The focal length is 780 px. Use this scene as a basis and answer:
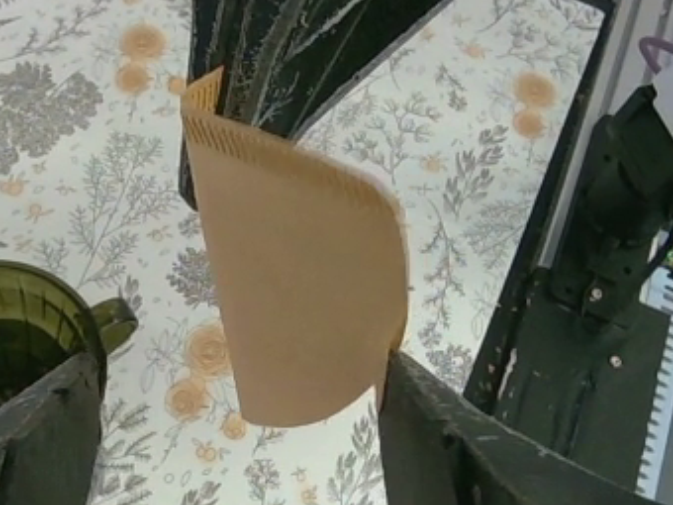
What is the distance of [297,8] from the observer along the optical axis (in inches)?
5.54

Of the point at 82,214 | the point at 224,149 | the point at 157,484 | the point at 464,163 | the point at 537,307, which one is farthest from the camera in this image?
the point at 464,163

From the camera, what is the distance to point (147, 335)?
552mm

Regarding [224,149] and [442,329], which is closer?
[224,149]

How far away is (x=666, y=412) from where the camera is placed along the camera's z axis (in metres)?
0.611

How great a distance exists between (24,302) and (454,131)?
1.451 ft

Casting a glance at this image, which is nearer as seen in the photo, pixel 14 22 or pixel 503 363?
pixel 503 363

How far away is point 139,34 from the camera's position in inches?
26.45

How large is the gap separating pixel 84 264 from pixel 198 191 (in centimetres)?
44.3

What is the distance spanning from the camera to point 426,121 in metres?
0.694

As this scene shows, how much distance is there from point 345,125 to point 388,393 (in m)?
0.558

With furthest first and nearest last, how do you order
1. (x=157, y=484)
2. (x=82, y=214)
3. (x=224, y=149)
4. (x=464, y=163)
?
(x=464, y=163) → (x=82, y=214) → (x=157, y=484) → (x=224, y=149)

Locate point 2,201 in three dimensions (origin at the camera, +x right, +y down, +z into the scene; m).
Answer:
(-0.257, -0.040, 0.575)

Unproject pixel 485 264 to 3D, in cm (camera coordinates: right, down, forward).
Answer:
(11.8, 1.0, 64.1)

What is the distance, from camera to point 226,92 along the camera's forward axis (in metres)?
0.151

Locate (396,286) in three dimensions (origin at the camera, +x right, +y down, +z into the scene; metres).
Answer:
(0.011, 0.006, 0.142)

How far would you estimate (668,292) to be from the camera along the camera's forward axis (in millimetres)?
664

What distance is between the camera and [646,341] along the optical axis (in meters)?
0.635

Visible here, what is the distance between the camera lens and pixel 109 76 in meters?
0.646

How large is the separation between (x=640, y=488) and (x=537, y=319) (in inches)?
5.51

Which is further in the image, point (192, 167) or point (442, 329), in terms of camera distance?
point (442, 329)

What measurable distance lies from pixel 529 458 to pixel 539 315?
54.8 centimetres

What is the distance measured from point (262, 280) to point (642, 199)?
1.685ft
